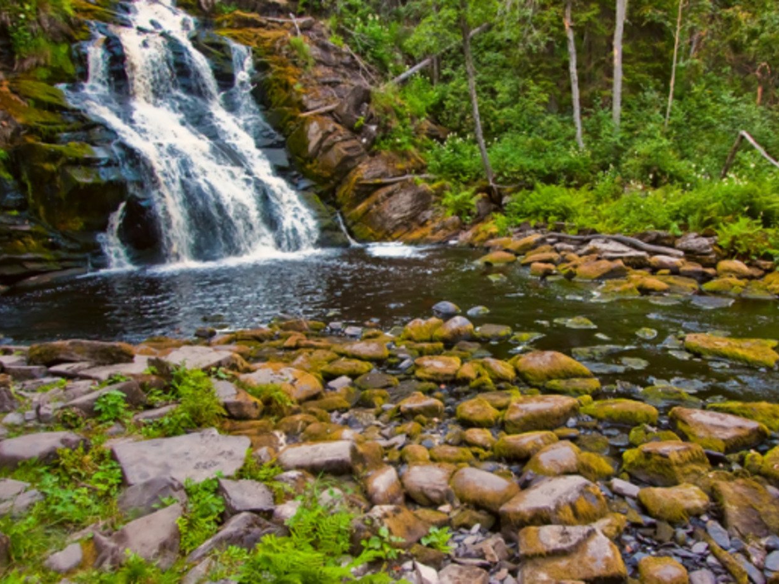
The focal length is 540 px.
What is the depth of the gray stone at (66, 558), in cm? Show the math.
Endpoints: (45, 566), (82, 546)
True size ≈ 20.5 cm
Apparent size = √((82 - 45)² + (566 - 546)²) = 42 px
Distance = focal length · true size / apparent size = 540 · 20.5 / 42 = 263.6 cm
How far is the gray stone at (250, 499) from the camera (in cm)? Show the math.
Endpoints: (220, 493), (274, 493)
True size ≈ 31.7 cm
Apparent size = 274 - 220 = 54 px
Distance = focal length · true size / apparent size = 540 · 31.7 / 54 = 317.0 cm
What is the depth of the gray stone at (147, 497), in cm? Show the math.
Endpoints: (117, 507), (183, 485)
True size ≈ 40.5 cm
Apparent size = √((183 - 117)² + (507 - 485)²) = 70 px
Distance = focal length · true size / apparent size = 540 · 40.5 / 70 = 312.4 cm
